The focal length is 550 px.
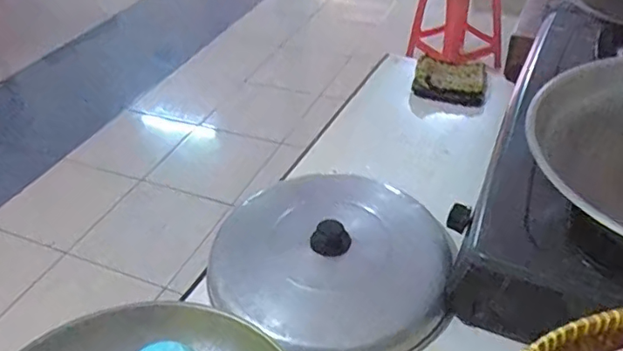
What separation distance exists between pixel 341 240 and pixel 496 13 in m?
2.126

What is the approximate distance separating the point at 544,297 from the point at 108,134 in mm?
1894

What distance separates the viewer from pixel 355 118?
3.630 feet

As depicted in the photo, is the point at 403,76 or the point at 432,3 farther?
the point at 432,3

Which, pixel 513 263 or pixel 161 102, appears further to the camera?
pixel 161 102

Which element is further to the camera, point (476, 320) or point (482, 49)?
point (482, 49)

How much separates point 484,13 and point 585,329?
7.722 ft

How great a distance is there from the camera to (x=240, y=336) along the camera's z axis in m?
0.610

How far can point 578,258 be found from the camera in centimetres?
62.9

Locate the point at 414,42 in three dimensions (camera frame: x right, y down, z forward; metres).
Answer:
(0.500, -0.644, 2.641)

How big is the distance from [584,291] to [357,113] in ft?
2.003

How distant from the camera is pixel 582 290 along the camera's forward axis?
0.611 m

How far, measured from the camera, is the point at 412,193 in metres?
1.003

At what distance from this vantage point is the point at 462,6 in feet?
8.299

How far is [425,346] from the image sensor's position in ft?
2.349

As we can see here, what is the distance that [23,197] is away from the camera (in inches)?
75.72

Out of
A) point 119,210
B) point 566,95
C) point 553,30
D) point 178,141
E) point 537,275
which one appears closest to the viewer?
point 537,275

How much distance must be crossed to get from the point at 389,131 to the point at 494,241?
451 mm

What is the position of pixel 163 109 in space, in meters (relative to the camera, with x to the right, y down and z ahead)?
(-0.686, -0.306, 2.534)

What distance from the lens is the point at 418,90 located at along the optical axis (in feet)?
3.823

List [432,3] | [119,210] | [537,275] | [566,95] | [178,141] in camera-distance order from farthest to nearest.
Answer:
[432,3] > [178,141] > [119,210] > [566,95] > [537,275]

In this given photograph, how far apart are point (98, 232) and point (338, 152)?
124.8cm

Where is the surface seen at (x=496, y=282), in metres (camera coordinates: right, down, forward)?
(0.220, 0.127, 0.650)
